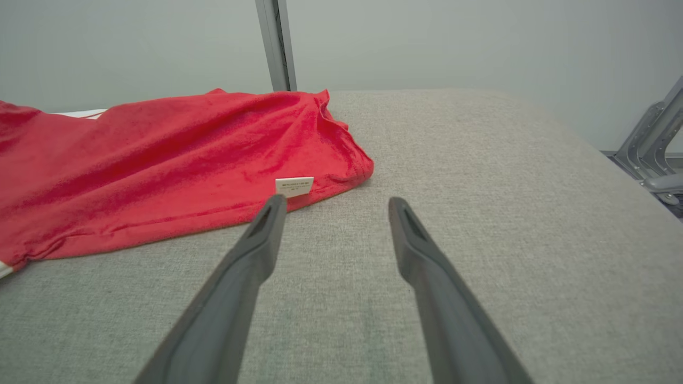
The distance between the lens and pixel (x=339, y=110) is 0.331 m.
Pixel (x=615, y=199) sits 0.210 m from the camera.
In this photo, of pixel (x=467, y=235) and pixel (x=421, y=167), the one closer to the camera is pixel (x=467, y=235).
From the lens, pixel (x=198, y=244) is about 0.180 m away.
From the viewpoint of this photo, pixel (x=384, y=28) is 0.574 m away.
